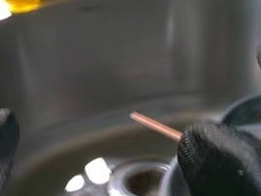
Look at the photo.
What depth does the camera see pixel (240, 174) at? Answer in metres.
Its depth is about 0.078 m.
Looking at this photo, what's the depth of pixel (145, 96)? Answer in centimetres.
Roughly 56.8 cm.
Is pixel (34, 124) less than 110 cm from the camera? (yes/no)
yes
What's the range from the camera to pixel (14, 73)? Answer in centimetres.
Depth: 48.2 cm.
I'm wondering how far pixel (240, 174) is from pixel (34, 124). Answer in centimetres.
I get 45.7 cm.
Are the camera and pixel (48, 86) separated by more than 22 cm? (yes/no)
yes
